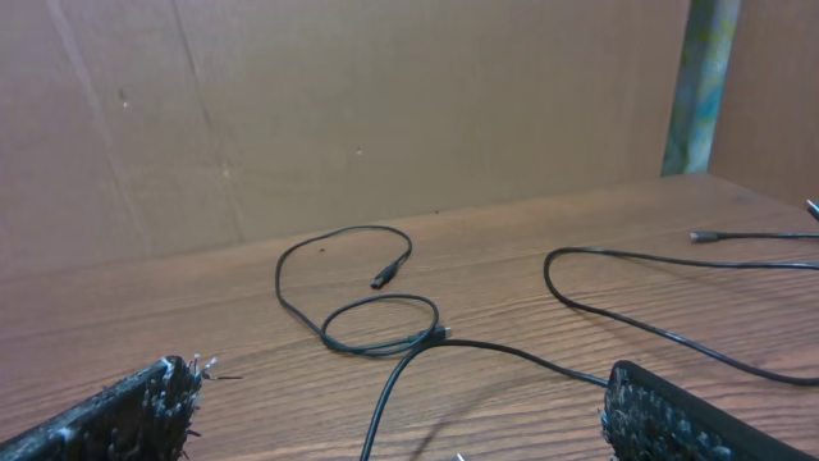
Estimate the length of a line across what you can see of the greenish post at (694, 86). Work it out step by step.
Actual size ~ 7.1 cm
Endpoints: (677, 83), (723, 91)
Apparent size = sqrt((723 - 677)**2 + (91 - 83)**2) = 47 px
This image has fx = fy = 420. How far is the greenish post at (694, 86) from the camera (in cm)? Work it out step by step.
Depth = focal length * actual size / apparent size = 420 * 7.1 / 47 = 63.4 cm
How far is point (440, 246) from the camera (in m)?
0.54
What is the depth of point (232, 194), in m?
0.60
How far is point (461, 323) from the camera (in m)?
0.40
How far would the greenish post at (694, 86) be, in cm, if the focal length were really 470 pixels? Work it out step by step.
Depth = focal length * actual size / apparent size = 470 * 7.1 / 47 = 71.0 cm
